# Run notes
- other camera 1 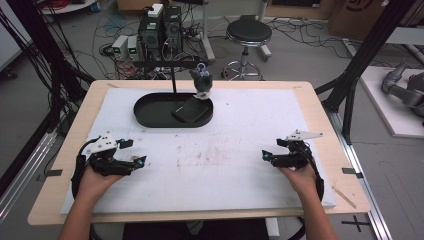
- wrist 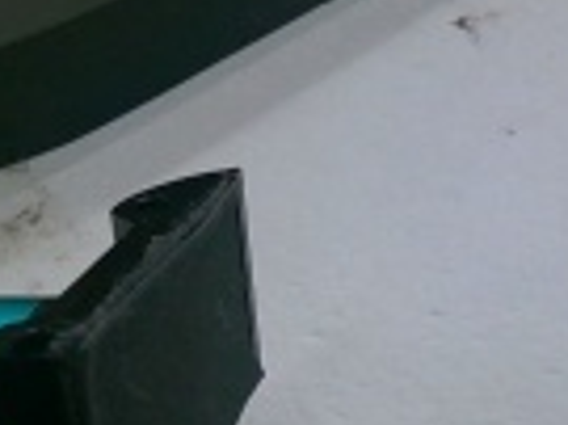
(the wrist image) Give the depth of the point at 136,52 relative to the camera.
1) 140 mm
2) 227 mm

2

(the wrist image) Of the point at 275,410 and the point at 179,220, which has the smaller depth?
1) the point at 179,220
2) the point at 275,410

1

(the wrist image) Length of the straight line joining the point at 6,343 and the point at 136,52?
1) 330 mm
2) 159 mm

2

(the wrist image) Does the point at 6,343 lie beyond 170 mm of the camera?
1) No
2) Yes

1

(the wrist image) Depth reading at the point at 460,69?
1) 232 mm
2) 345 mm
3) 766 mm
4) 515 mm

1

